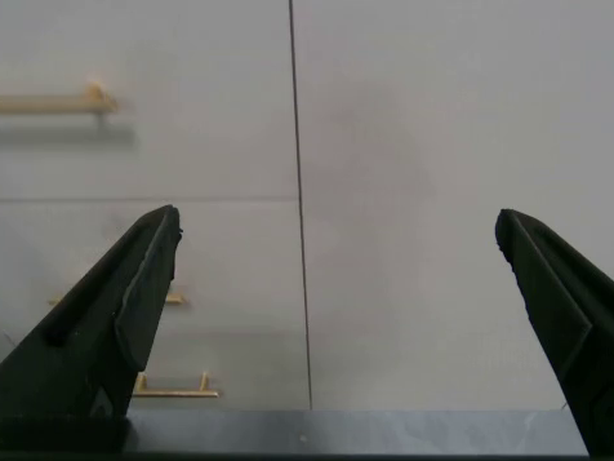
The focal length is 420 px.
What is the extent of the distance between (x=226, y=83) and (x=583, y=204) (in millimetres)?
320

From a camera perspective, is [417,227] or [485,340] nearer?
[417,227]

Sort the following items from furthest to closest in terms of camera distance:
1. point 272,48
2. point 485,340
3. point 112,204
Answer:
point 485,340, point 112,204, point 272,48

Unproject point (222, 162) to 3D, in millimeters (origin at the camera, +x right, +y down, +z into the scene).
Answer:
(-69, -56, 341)

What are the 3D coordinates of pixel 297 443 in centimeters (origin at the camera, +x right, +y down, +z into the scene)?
(-1.7, 35.4, 69.7)

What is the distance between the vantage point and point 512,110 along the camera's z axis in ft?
0.981

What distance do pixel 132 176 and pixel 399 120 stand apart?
0.222 m

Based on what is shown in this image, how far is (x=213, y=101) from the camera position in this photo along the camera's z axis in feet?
0.989

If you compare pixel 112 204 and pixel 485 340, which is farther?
pixel 485 340

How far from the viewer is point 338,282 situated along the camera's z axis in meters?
0.460

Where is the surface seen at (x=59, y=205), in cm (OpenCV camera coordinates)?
(-22.4, -2.2, 38.0)

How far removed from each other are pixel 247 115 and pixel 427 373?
1.606 ft

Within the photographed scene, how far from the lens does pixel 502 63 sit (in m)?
0.274

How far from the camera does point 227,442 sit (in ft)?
2.321

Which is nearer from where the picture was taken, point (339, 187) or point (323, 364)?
point (339, 187)

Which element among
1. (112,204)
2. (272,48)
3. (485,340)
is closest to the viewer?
(272,48)

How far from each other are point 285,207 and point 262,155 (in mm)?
60

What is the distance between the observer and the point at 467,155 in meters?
0.331

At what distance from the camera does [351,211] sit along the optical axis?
0.380 metres

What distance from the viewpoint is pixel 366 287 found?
0.466 metres

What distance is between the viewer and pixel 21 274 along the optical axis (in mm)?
455

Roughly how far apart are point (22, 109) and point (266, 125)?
6.84 inches

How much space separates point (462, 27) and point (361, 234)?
0.199 m
